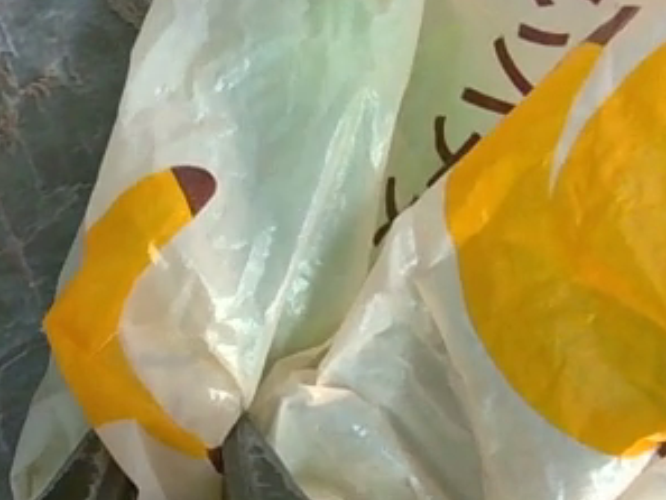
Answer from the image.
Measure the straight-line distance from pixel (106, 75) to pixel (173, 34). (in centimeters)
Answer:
approximately 2.3 centimeters
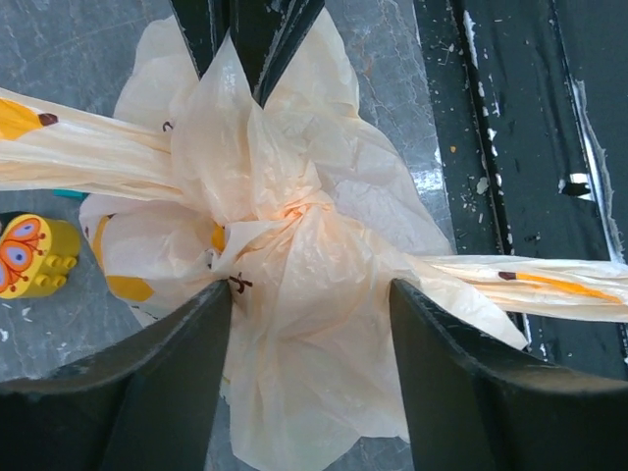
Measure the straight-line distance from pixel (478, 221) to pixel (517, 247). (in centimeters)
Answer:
approximately 3.1 centimeters
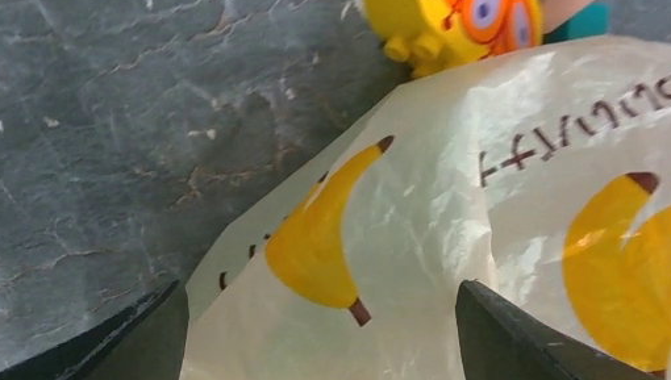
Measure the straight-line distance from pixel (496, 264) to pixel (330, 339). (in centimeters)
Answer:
approximately 4.8 centimeters
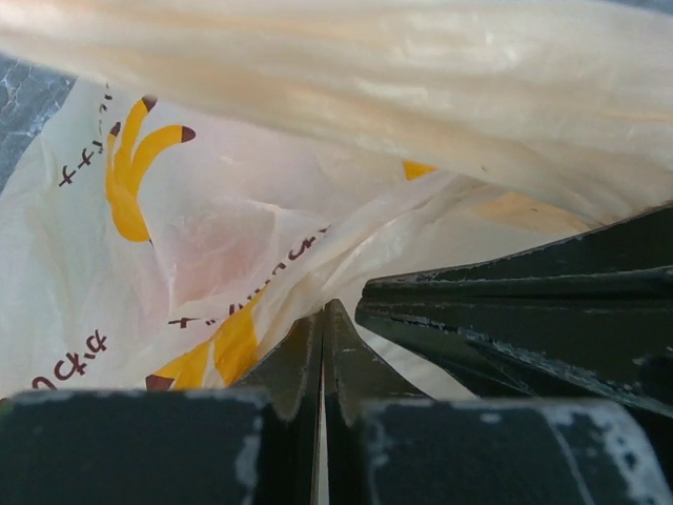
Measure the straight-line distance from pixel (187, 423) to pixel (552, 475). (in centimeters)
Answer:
approximately 2.5 centimeters
